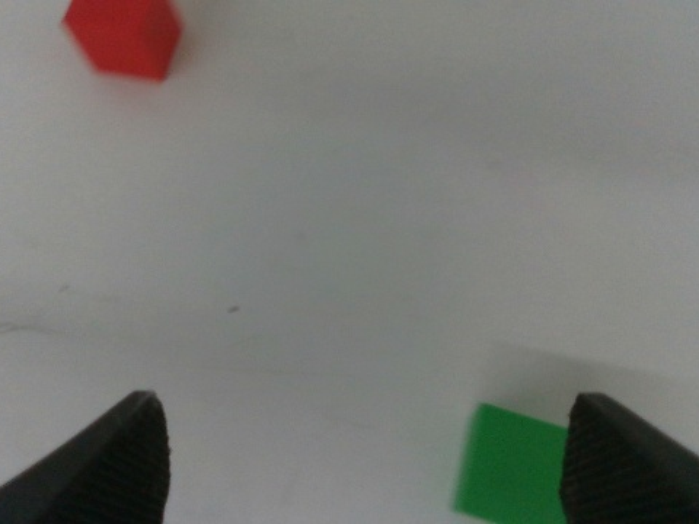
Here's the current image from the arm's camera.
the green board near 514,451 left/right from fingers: Right by 7.8 centimeters.
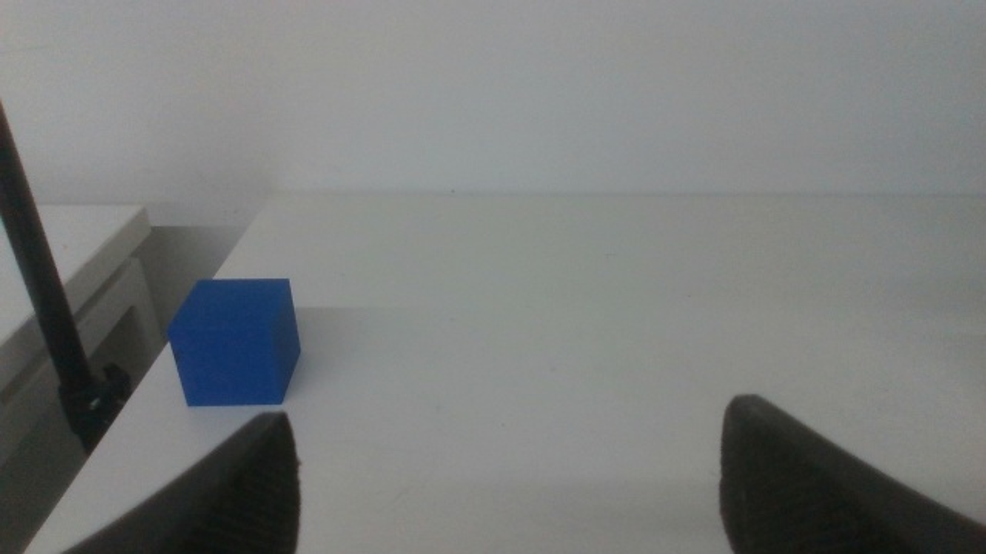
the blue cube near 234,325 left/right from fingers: Left by 13.7 centimeters.
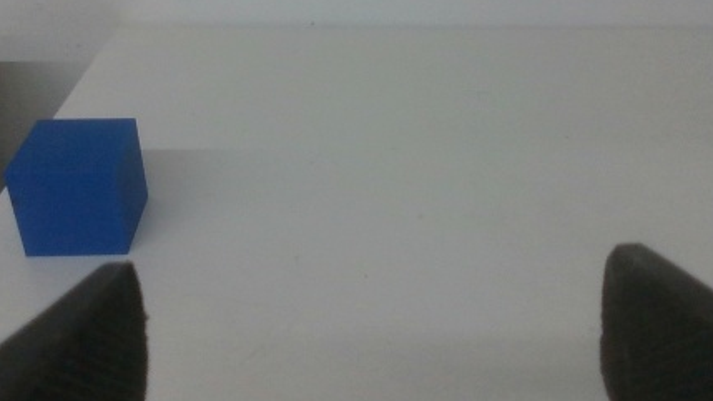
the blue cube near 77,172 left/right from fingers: Left by 13.7 centimeters.
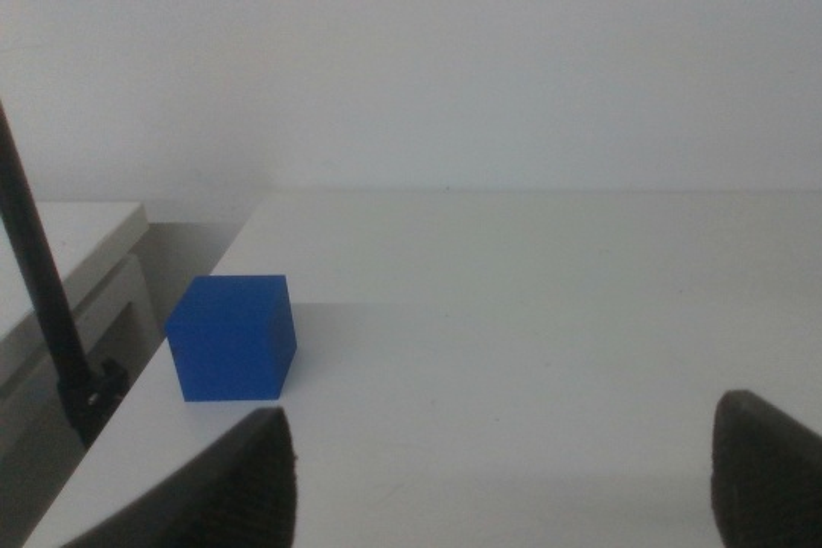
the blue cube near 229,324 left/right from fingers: Left by 13.8 centimeters.
